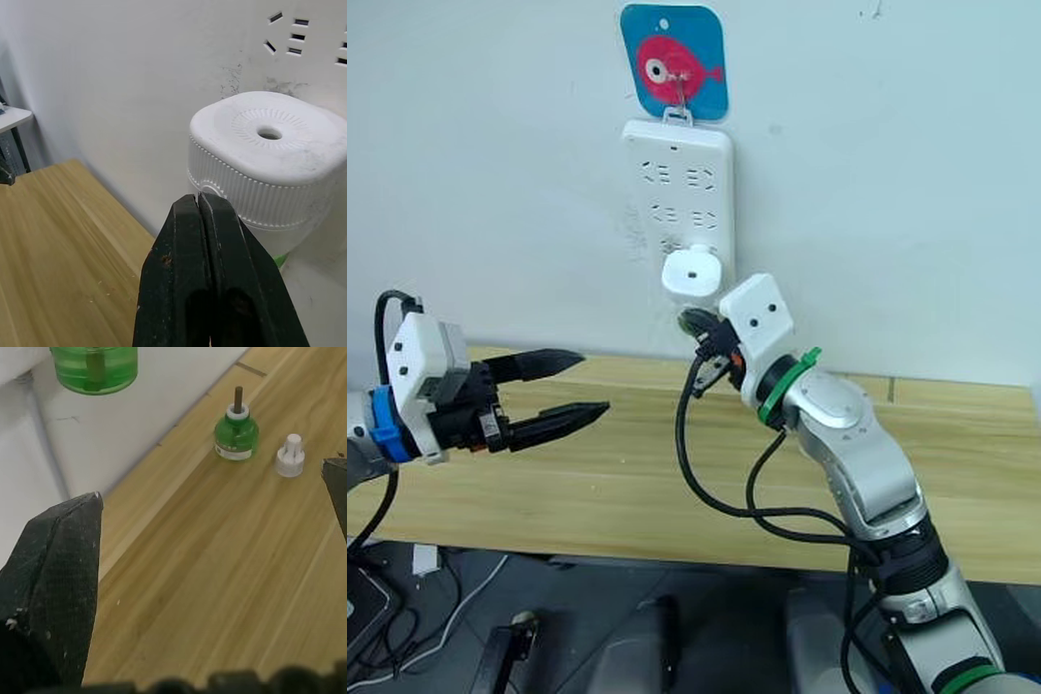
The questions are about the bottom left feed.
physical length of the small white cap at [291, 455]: 4.4 centimeters.
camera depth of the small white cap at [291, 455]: 40.8 centimeters.
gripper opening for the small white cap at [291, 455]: 2.9 centimeters.
